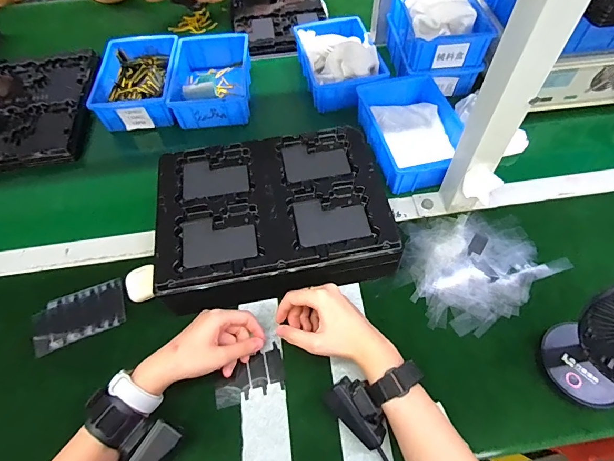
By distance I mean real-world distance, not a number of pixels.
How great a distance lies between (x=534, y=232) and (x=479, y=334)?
18.5 cm

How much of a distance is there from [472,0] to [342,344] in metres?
0.63

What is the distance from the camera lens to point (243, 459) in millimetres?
405

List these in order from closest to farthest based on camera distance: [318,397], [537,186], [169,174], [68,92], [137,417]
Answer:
1. [137,417]
2. [318,397]
3. [169,174]
4. [537,186]
5. [68,92]

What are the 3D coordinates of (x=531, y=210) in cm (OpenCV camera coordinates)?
(33.6, -3.0, 55.5)

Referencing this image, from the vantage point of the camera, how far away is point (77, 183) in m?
0.70

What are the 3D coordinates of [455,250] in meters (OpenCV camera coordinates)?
(0.209, 0.028, 0.524)

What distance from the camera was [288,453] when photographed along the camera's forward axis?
1.336 feet

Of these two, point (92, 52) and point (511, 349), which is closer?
point (511, 349)

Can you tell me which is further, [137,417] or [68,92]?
[68,92]

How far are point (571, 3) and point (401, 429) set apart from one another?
0.42 meters

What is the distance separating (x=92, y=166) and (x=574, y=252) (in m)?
0.78

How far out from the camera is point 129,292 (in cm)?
49.5

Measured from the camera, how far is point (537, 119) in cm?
69.1

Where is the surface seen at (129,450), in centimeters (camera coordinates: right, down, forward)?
(-17.9, 22.2, 38.3)

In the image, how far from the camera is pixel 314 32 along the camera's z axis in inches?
28.08

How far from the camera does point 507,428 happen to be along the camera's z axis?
0.41 m

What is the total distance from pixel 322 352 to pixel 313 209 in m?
0.18

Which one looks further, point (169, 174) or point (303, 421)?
point (169, 174)

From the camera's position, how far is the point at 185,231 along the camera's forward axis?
1.567 ft

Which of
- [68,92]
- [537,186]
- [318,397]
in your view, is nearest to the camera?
[318,397]

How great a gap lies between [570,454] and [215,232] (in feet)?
3.86

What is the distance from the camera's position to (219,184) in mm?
516
